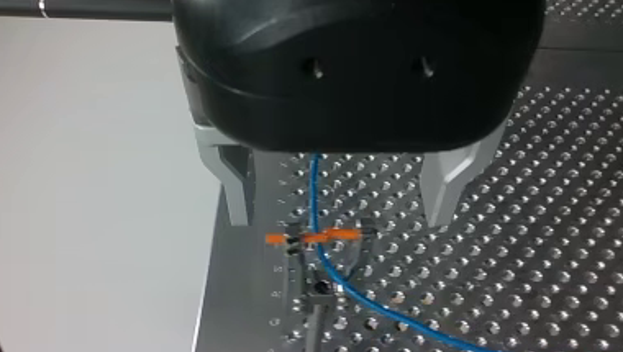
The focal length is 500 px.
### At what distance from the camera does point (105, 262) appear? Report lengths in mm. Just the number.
358

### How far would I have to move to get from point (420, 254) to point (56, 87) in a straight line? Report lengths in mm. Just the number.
387

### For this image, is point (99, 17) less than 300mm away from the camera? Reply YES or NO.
NO

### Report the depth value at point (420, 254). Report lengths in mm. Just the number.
363

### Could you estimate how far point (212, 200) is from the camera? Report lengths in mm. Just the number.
401

